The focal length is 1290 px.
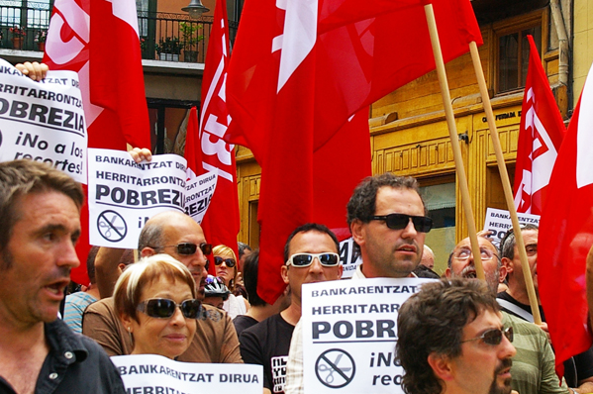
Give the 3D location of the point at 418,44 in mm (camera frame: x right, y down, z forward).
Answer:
(546, -686, 5763)

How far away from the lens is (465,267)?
813cm

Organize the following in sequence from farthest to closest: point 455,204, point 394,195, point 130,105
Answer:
point 455,204 > point 130,105 > point 394,195

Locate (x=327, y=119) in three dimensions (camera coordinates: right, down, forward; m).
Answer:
(0.14, -0.35, 5.79)

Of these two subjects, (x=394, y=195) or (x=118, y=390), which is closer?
(x=118, y=390)

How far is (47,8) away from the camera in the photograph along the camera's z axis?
31.7 metres

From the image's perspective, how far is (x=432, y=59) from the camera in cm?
567

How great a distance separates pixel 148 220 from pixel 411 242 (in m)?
1.86

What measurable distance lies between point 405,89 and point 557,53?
4.61 m

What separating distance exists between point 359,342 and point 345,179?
1.78m

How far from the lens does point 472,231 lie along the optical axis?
4.86 meters

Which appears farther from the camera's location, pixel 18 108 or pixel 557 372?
pixel 18 108

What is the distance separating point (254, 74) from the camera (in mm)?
6030

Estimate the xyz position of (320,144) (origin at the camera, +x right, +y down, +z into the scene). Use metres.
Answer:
(0.11, -0.24, 5.74)

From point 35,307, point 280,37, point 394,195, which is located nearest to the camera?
point 35,307

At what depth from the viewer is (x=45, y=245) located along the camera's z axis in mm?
3157

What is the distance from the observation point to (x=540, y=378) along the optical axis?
489cm

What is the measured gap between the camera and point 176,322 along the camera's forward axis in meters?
4.59

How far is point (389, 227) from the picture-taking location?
189 inches

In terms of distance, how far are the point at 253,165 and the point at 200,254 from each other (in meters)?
24.3

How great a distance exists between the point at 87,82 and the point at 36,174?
14.8 feet

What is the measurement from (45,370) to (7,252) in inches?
12.1

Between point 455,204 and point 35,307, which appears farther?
point 455,204
